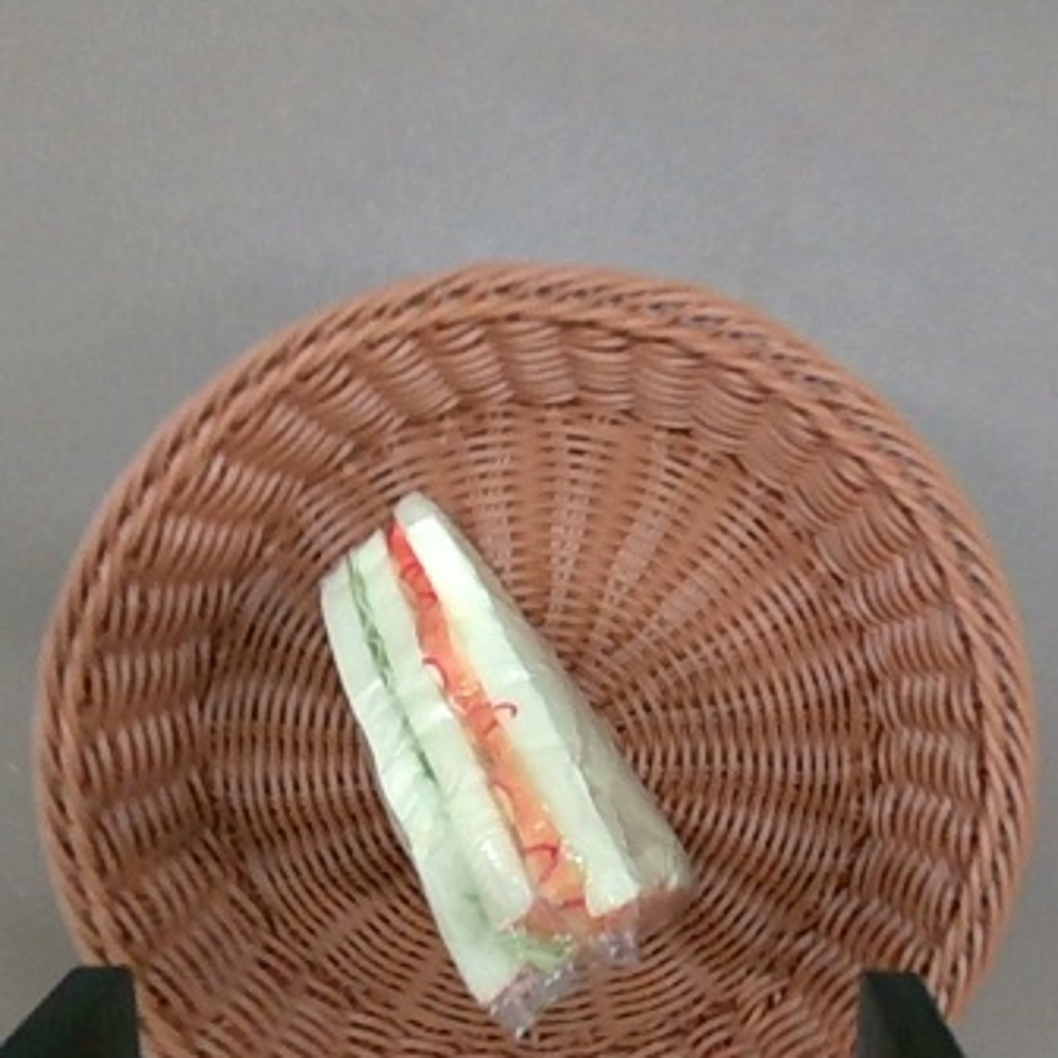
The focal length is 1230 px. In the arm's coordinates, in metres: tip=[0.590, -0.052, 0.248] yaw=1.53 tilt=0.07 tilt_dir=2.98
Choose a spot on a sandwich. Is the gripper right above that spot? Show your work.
Sandwich: at (543, 851)
Spot straight below the gripper: (540, 757)
Gap right in the picture ≈ 0.001 m
Gap up in the picture ≈ -0.020 m
Picture right, in the arm's axes = (cos(yaw), sin(yaw)) = (cos(1.53), sin(1.53)) = (0.041, 0.999)
Picture up, in the arm's axes = (-sin(yaw), cos(yaw)) = (-0.999, 0.041)
Move = gap right × picture right + gap up × picture up = 0.001 × (0.041, 0.999) + (-0.020) × (-0.999, 0.041) = (0.020, 0.000) m
New position = tip + move = (0.590, -0.052) + (0.020, 0.000) = (0.610, -0.052) m
Distance to move = √(0.020² + 0.000²) = 0.02000 m
Lined up (within 0.02 m)? 0.02000 ≥ 0.02, so no
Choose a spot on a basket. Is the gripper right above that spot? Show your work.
Basket: at (747, 558)
Spot straight below the gripper: (540, 757)
Gap right in the picture ≈ 0.063 m
Gap up in the picture ≈ 0.043 m
Picture right, in the arm's axes = (cos(yaw), sin(yaw)) = (cos(1.53), sin(1.53)) = (0.041, 0.999)
Picture up, in the arm's axes = (-sin(yaw), cos(yaw)) = (-0.999, 0.041)
Move = gap right × picture right + gap up × picture up = 0.063 × (0.041, 0.999) + 0.043 × (-0.999, 0.041) = (-0.040, 0.065) m
New position = tip + move = (0.590, -0.052) + (-0.040, 0.065) = (0.550, 0.013) m
Distance to move = √((-0.040)² + 0.065²) = 0.076 m
Lined up (within 0.02 m)? 0.076 ≥ 0.02, so no
